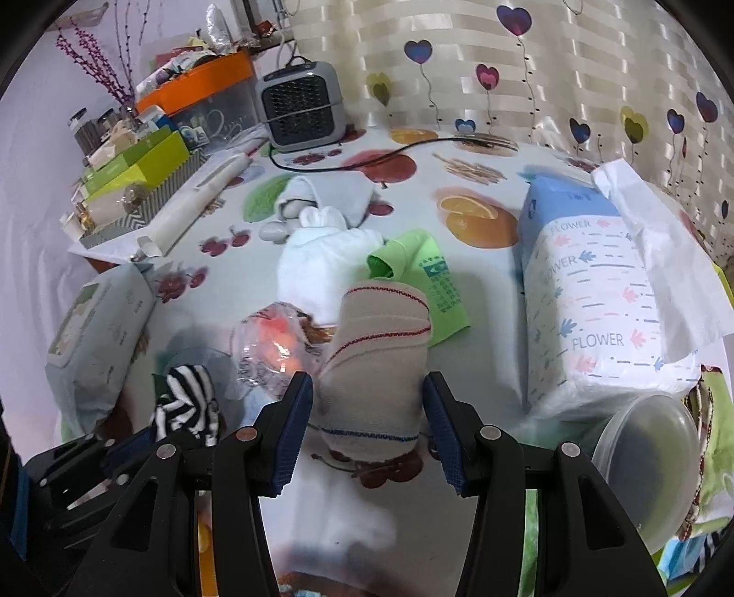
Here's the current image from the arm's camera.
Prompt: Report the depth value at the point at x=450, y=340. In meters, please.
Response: 0.158 m

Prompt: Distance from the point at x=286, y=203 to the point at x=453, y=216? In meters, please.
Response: 0.136 m

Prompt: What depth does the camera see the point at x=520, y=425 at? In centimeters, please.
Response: 12.2 cm

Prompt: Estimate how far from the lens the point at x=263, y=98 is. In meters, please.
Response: 0.293 m

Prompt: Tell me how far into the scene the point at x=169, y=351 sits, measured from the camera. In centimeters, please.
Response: 18.9 cm

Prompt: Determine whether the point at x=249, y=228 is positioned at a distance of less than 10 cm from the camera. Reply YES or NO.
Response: NO

